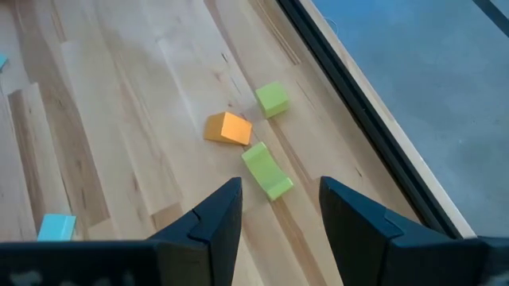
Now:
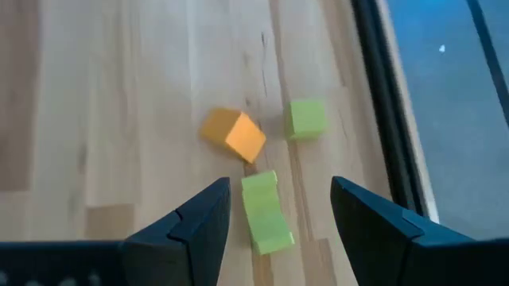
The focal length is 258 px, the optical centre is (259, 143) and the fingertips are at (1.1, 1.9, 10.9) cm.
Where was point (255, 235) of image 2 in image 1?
[265, 188]
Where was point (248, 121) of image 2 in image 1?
[234, 116]
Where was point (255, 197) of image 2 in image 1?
[256, 163]
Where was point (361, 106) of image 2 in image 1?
[313, 72]
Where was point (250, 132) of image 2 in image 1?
[238, 123]
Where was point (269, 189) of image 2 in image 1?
[263, 154]
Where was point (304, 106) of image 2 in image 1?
[266, 90]
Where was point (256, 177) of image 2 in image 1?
[251, 149]
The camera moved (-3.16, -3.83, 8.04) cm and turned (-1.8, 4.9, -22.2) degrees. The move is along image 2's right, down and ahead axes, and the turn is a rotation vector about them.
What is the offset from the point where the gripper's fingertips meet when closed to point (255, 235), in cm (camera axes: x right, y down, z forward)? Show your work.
In image 1: (265, 188)
Lens distortion: small
Corrected for the turn = (265, 188) rotated by (1.8, -4.9, 22.2) degrees = (228, 175)
Shift in y = 175 - 235 = -60 px
Pixels from centre = 175 - 143 = 32 px
Depth = (focal length * move down - pixels from centre * move ahead) / shift = (258 * (-3.83) - 32 * 8.04) / (-60) = (-988.14 - 257.28) / (-60) = -1245.42 / (-60) = 20.8 cm
Right of the camera = (x - centre x) * depth / focal length = (255 - 259) * 20.8 / 258 = -0.3 cm
Down from the camera = (y - centre y) * depth / focal length = (235 - 143) * 20.8 / 258 = 7.4 cm
Offset = (right, down, depth) - fingertips = (-0.3, 7.4, 20.8) - (1.1, 1.9, 10.9) = (-1.4, 5.5, 9.9) cm
Between the fingers? no
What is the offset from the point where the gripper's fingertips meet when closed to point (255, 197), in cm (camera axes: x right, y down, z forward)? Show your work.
In image 1: (256, 163)
Lens distortion: small
Corrected for the turn = (256, 163) rotated by (1.8, -4.9, 22.2) degrees = (229, 148)
Shift in y = 148 - 197 = -49 px
Pixels from centre = 148 - 143 = 5 px
Depth = (focal length * move down - pixels from centre * move ahead) / shift = (258 * (-3.83) - 5 * 8.04) / (-49) = (-988.14 - 40.2) / (-49) = -1028.34 / (-49) = 21.0 cm
Right of the camera = (x - centre x) * depth / focal length = (255 - 259) * 21.0 / 258 = -0.3 cm
Down from the camera = (y - centre y) * depth / focal length = (197 - 143) * 21.0 / 258 = 4.4 cm
Offset = (right, down, depth) - fingertips = (-0.3, 4.4, 21.0) - (1.1, 1.9, 10.9) = (-1.4, 2.5, 10.1) cm
Between the fingers? no
